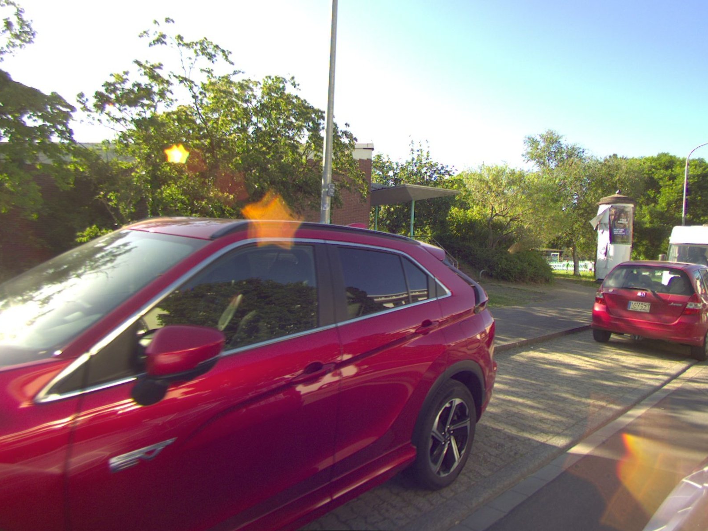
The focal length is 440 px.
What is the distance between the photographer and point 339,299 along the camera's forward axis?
3.45 m

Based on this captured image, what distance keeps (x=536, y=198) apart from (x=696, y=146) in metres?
17.2

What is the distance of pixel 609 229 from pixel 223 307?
2244 cm

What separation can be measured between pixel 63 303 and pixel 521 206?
18.2 m

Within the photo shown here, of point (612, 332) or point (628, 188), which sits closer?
point (612, 332)

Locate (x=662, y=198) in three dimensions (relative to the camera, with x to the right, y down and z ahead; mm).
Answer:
(20686, -4378, 30021)

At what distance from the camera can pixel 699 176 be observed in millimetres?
28523

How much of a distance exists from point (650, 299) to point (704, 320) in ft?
2.42

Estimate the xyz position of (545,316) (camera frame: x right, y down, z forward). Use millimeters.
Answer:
(4114, 1054, 9574)

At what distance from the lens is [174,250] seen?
6.09ft

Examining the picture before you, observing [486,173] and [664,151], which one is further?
[664,151]

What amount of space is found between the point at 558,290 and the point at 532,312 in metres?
6.81

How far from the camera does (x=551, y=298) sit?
45.4 ft

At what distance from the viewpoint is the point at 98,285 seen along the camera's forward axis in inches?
66.0

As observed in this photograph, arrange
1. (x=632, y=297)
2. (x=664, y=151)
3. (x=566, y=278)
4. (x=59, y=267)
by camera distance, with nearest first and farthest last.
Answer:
(x=59, y=267) < (x=632, y=297) < (x=566, y=278) < (x=664, y=151)

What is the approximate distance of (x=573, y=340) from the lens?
789 cm

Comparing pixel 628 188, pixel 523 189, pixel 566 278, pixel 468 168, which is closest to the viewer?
pixel 523 189

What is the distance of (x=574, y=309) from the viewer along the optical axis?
10.8m

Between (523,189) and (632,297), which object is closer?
(632,297)

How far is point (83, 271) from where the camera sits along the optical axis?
1.76 metres

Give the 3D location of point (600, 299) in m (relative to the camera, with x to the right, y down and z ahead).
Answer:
(4.29, 0.57, 7.80)

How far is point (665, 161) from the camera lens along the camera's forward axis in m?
32.0

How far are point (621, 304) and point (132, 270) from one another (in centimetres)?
804
